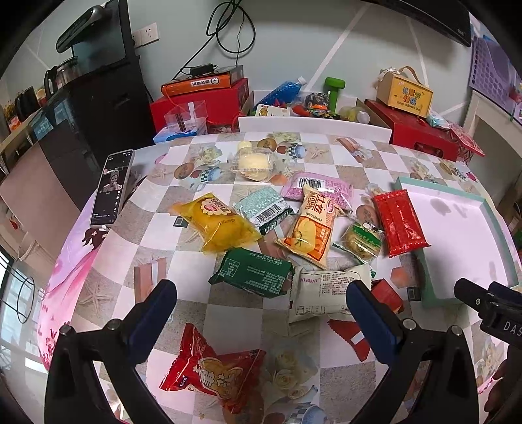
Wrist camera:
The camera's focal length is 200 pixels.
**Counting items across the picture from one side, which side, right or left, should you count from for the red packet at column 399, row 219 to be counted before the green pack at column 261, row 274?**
right

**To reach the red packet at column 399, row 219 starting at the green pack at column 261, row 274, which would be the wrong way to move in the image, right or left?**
left

